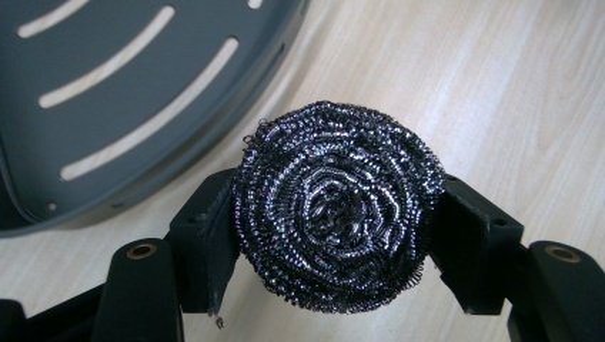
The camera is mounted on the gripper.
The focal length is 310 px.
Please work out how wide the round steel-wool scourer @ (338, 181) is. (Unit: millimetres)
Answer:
53
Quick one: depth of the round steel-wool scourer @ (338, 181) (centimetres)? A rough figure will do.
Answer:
8
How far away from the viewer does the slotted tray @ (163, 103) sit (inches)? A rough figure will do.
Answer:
7
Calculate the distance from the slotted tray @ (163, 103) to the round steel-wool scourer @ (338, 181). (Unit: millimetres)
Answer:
129
